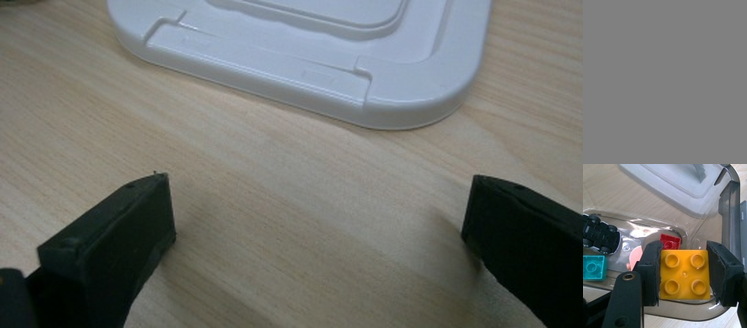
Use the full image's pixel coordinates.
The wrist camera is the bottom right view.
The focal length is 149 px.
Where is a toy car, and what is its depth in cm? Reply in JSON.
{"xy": [595, 234], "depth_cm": 20.2}
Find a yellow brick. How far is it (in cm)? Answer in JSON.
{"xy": [683, 274], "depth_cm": 9.9}
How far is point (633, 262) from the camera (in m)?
0.199
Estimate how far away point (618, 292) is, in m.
0.060
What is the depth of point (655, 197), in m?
0.289
